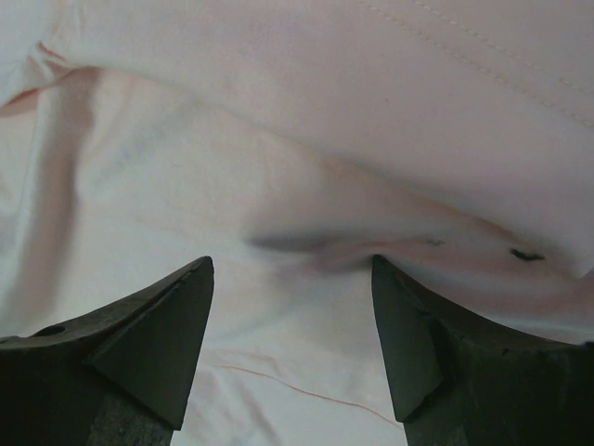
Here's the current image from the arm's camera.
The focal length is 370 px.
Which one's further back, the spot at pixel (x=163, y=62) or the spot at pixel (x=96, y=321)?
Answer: The spot at pixel (x=163, y=62).
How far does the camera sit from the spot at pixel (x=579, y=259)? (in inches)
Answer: 4.7 in.
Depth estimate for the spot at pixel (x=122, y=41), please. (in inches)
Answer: 6.0 in.
